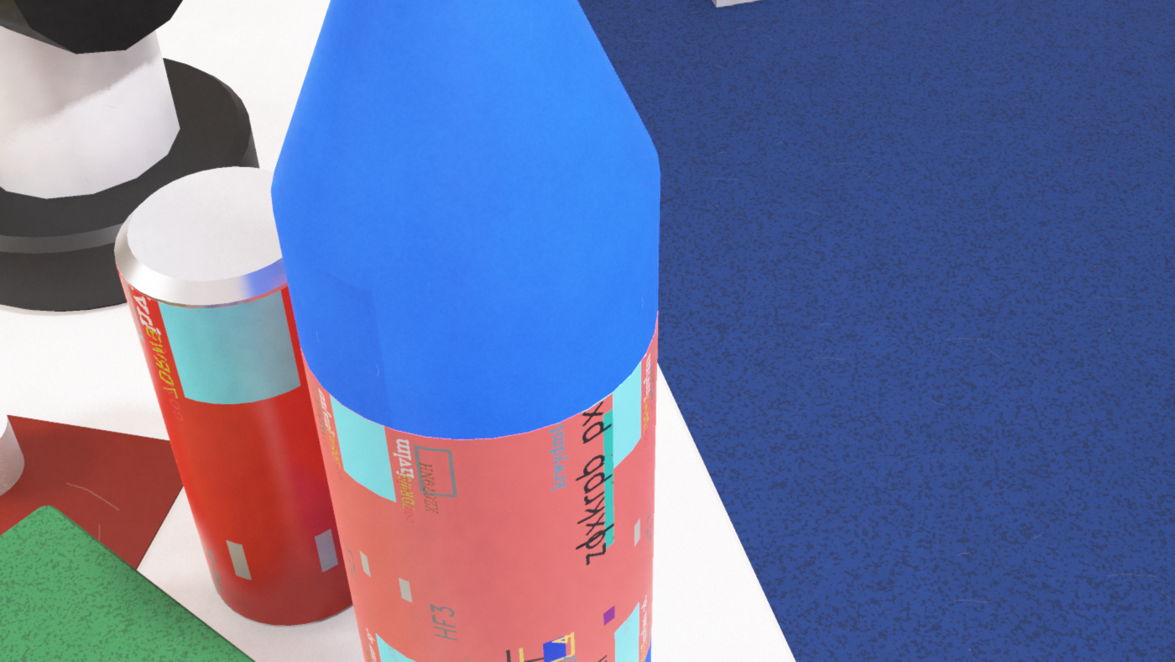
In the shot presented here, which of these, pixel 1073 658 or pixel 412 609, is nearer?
pixel 412 609

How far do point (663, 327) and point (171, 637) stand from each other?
1.464 meters

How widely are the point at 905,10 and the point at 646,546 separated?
2161 mm

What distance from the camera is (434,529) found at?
1.006 feet

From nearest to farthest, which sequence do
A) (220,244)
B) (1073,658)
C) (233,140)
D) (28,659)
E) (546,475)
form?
(546,475)
(220,244)
(28,659)
(233,140)
(1073,658)

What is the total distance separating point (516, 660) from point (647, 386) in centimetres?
7.4

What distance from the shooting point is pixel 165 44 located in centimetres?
67.8

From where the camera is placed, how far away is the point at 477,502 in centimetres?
29.9

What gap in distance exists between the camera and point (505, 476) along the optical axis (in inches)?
11.61

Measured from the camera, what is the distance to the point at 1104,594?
1.523m

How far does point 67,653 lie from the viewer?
38.3 cm

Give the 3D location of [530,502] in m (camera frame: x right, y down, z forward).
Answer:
(-0.012, 0.035, 0.302)

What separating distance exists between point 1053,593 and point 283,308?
1.322 meters

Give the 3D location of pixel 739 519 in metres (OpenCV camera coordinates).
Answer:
(0.165, 0.204, 1.605)

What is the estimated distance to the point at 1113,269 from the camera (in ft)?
6.229

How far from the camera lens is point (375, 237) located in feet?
0.857

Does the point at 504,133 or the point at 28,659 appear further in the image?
the point at 28,659

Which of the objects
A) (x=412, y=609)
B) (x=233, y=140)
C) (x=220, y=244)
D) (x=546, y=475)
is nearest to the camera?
(x=546, y=475)

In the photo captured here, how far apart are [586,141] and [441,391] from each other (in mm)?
54

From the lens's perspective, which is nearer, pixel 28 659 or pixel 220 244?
pixel 220 244

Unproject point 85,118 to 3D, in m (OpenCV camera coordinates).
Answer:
(-0.176, -0.074, 0.519)

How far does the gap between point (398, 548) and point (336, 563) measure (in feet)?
0.368

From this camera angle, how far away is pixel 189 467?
39.5 cm
